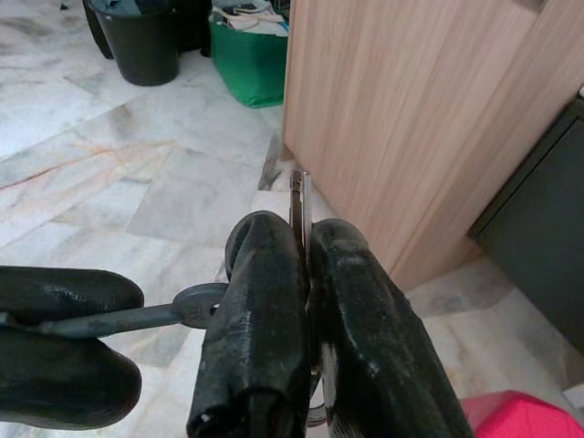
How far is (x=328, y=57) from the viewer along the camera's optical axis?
0.79 m

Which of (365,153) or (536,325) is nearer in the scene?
(365,153)

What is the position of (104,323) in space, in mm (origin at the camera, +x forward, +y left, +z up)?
(114, 57, -34)

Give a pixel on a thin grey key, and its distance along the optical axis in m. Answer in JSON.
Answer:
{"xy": [138, 319], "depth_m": 0.121}

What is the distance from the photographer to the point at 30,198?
1069 mm

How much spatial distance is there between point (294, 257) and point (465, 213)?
0.74m

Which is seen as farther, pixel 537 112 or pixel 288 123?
pixel 288 123

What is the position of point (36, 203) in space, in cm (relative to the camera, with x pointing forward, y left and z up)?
(105.9, 72.4, 2.9)

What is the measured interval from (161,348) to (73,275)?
0.80 metres

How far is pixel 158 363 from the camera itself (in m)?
0.81

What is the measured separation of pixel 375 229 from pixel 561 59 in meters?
0.46

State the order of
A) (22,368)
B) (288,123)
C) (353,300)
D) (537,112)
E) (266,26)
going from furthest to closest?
(266,26) > (288,123) > (537,112) > (22,368) > (353,300)

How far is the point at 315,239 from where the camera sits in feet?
0.29

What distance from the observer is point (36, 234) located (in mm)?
994

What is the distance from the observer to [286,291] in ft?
0.20

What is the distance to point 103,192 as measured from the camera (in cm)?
110.0

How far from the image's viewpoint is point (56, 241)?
0.98 meters

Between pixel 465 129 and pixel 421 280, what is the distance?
505 millimetres
